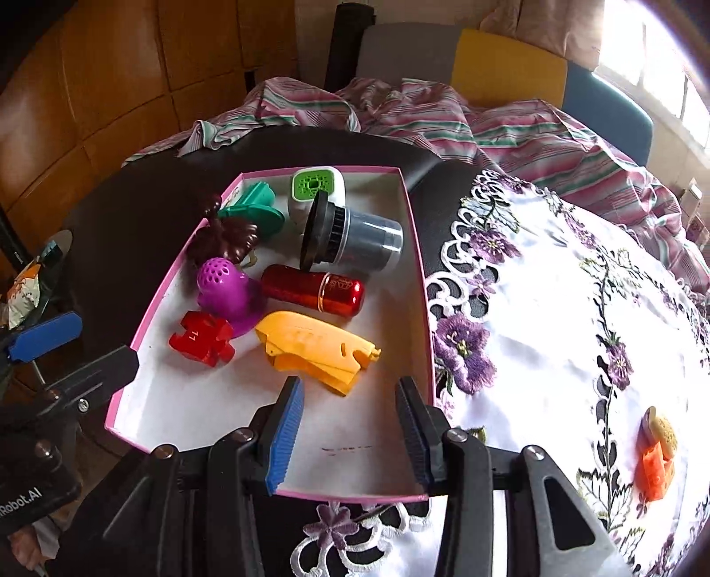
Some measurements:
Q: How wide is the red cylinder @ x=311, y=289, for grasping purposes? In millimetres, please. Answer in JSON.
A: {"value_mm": 24}
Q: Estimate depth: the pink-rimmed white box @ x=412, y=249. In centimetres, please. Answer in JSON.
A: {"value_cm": 19.5}
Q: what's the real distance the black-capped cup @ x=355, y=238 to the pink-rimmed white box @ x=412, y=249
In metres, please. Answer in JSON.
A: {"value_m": 0.048}
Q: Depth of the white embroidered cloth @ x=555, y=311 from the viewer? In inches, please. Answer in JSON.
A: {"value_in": 7.8}
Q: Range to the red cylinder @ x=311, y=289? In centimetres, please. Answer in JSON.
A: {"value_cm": 17.5}
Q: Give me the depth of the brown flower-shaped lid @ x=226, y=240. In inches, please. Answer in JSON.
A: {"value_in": 7.6}
